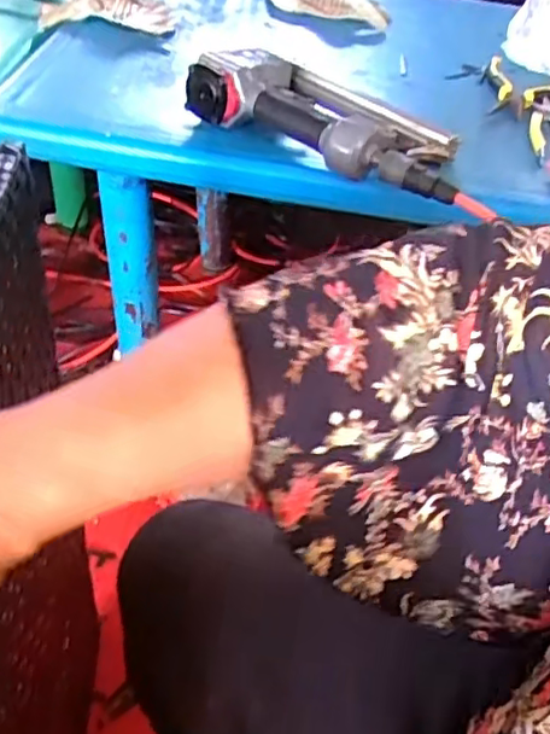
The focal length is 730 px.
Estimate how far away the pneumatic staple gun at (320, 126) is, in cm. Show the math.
Endpoints: (186, 85), (459, 191)
Real size ~ 28.8 cm
Size in pixels = sqrt((459 - 186)**2 + (191 - 85)**2) = 293 px
Distance from the camera = focal length * real size / size in pixels = 730 * 28.8 / 293 = 71.8 cm
